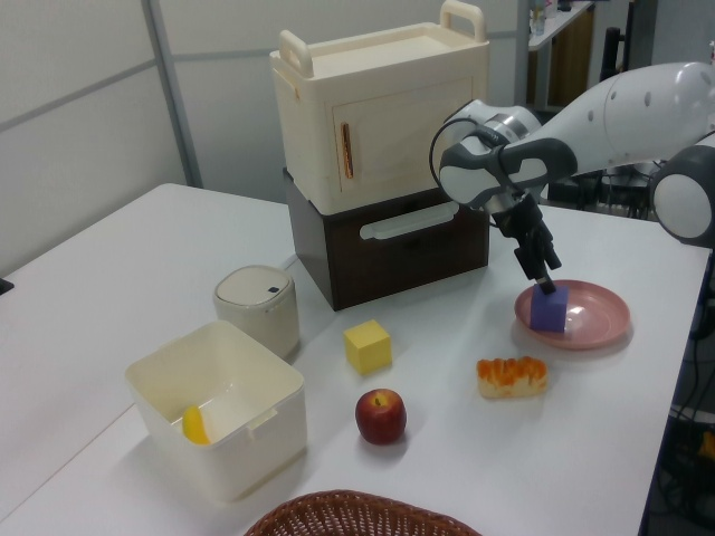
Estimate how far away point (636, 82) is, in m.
0.767
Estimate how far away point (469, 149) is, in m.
0.997
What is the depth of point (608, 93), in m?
0.799
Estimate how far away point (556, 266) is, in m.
1.240
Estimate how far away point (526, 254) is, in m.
1.126
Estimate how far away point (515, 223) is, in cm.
114.2
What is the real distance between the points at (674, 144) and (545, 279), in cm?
43.4
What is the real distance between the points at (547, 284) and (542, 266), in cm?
3.2
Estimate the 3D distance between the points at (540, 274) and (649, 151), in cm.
38.4
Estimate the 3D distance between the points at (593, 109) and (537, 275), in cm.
37.8
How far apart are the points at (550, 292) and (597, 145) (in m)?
0.388
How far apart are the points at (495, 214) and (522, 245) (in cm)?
7.0
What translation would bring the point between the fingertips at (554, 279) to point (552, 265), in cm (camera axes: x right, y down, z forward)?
0.6, -2.6, 3.5
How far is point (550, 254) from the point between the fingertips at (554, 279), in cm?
5.3
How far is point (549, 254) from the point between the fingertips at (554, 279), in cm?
5.4
